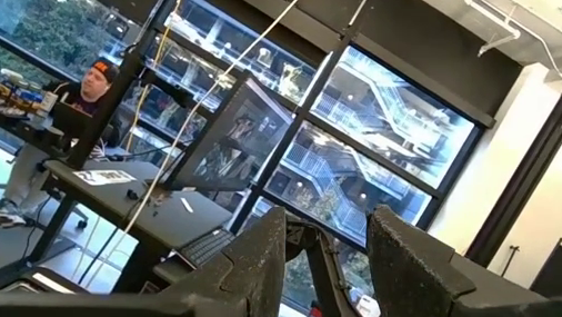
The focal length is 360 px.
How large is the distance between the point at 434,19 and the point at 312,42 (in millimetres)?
1167

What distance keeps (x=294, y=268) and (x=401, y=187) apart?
4.323ft

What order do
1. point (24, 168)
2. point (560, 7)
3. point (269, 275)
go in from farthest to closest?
point (560, 7) > point (24, 168) > point (269, 275)

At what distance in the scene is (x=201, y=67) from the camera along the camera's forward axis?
10.959 ft

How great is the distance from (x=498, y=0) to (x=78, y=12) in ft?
11.571

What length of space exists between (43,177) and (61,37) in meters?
1.614

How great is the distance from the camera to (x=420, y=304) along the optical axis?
0.228 feet

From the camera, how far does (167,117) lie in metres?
3.347

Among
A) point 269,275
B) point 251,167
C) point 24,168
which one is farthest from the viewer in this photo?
point 24,168

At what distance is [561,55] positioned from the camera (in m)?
2.886

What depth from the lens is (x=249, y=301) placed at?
0.193 feet

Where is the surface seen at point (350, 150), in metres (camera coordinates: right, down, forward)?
(0.679, -0.075, 3.498)

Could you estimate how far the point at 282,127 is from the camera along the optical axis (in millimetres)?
1416

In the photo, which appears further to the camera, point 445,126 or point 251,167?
point 445,126

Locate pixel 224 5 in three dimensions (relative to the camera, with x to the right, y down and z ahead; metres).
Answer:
(-0.512, -1.401, 3.283)

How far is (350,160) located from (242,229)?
1250mm

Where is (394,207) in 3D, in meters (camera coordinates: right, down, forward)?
(1.131, 0.486, 3.540)

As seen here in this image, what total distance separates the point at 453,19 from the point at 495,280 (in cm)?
382.5

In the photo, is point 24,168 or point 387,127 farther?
point 387,127

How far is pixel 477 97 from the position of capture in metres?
3.358

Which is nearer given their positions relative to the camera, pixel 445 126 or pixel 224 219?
pixel 224 219

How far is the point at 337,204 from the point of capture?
353.8 cm

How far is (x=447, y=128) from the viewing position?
136.40 inches
